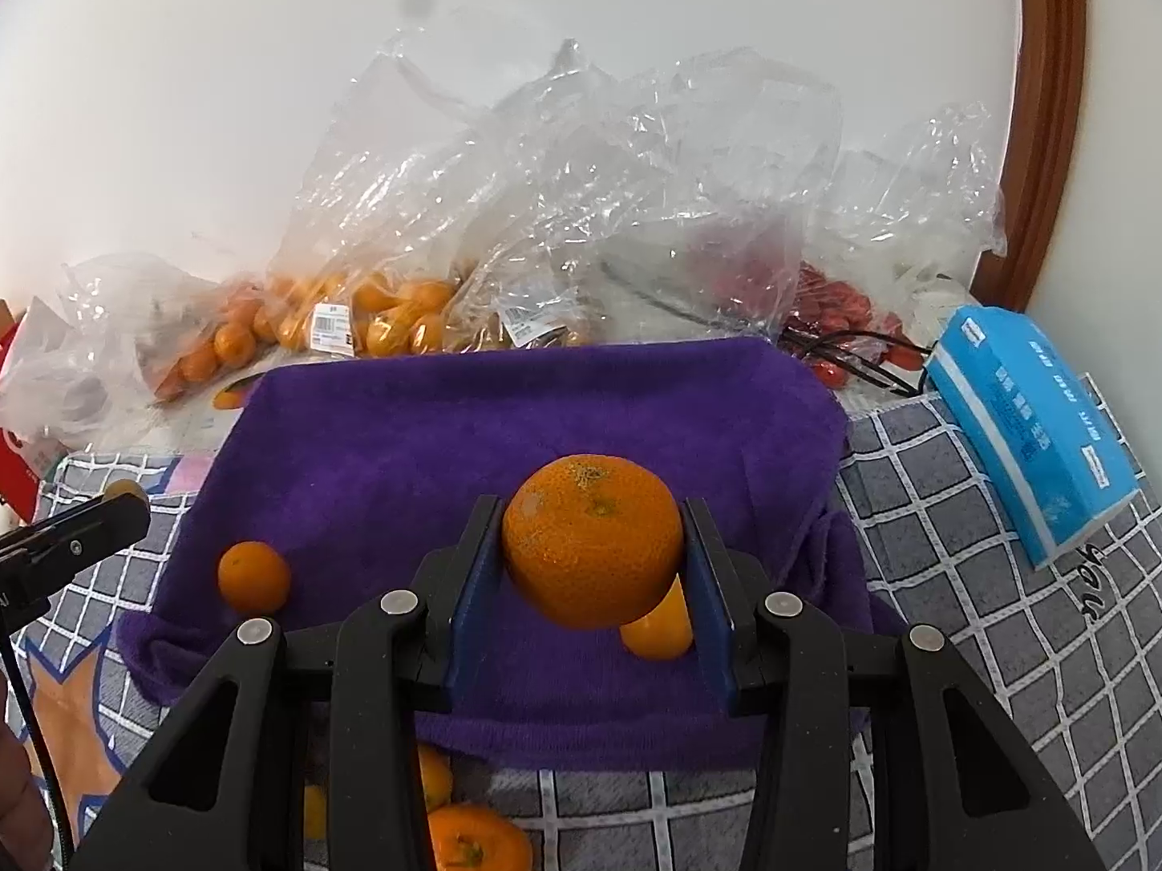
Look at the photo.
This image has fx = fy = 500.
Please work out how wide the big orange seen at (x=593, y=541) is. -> 0.04 m
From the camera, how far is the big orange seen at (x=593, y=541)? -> 0.09 m
